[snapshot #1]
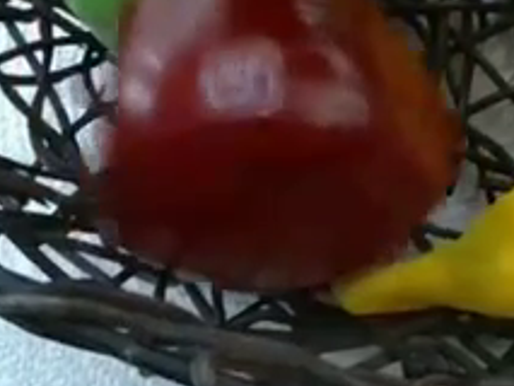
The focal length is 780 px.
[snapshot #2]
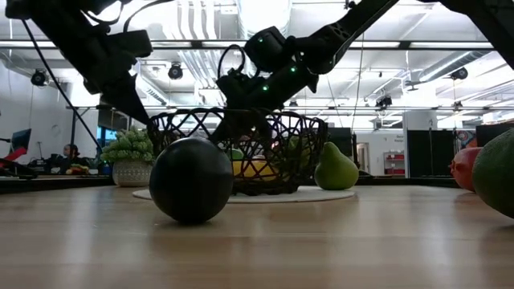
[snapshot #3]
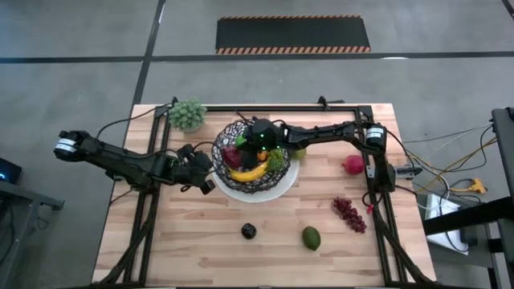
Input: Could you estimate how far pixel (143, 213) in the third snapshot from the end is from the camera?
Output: 0.168 m
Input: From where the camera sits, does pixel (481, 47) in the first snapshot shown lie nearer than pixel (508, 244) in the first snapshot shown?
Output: no
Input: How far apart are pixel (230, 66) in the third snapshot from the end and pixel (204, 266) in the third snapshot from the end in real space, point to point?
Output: 0.046 m
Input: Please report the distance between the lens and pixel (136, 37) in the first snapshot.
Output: 0.175 m
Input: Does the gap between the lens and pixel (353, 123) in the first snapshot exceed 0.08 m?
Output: yes
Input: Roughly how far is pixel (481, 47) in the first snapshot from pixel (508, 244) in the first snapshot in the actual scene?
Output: 0.092 m
